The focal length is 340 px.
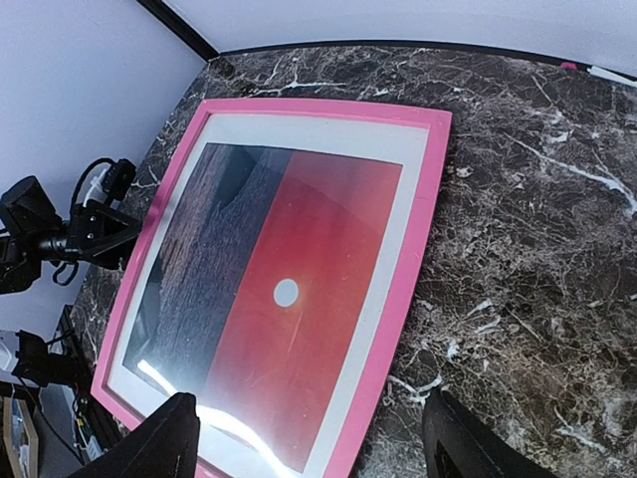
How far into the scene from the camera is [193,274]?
15.40 inches

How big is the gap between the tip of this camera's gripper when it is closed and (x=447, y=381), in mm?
198

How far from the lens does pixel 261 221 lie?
37.5cm

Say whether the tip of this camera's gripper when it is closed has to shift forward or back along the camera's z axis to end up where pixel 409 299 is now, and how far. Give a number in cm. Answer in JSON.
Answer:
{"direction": "forward", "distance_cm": 18.4}

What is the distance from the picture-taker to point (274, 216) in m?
0.370

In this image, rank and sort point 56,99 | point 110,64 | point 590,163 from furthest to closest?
point 110,64
point 56,99
point 590,163

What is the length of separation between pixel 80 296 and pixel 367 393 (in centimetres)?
69.2

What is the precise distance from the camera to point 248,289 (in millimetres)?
353

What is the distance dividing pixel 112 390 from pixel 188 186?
0.310 m

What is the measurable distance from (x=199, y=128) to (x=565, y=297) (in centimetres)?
49.9

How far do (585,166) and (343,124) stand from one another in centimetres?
26.1

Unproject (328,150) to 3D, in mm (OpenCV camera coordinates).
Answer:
(22, -98, 370)

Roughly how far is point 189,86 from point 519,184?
2.346 ft

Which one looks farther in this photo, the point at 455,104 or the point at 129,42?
the point at 129,42

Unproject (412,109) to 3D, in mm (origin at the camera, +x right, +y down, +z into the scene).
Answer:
(111, -140, 338)

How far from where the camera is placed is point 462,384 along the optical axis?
23.8 centimetres

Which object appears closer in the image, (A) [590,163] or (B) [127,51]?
(A) [590,163]

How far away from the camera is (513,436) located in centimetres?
19.9

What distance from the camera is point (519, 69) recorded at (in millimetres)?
299

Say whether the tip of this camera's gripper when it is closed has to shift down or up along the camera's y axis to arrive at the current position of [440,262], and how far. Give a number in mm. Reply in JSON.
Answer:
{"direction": "up", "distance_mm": 32}

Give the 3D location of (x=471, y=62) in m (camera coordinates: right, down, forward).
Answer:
(0.191, -0.210, 0.335)

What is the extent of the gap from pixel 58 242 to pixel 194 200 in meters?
0.192

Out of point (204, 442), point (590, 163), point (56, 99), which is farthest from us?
point (56, 99)

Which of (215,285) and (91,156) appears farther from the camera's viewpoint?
(91,156)

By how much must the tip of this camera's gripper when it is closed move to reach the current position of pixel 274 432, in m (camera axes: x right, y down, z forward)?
(-0.034, 0.132, 0.196)

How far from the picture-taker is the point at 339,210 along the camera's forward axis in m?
0.339

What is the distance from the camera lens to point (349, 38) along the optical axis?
47.6 cm
